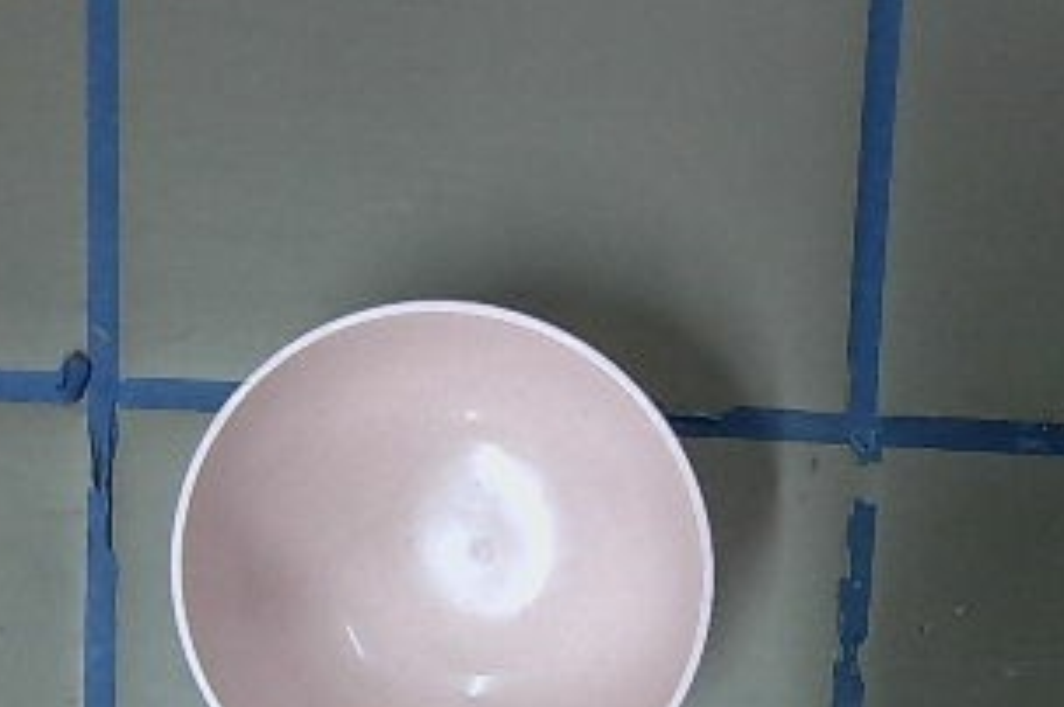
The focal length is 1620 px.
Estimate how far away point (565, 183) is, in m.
0.50
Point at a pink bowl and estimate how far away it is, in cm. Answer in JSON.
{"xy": [442, 533], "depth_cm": 50.6}
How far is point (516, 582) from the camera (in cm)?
50.7
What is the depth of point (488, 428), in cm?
50.0
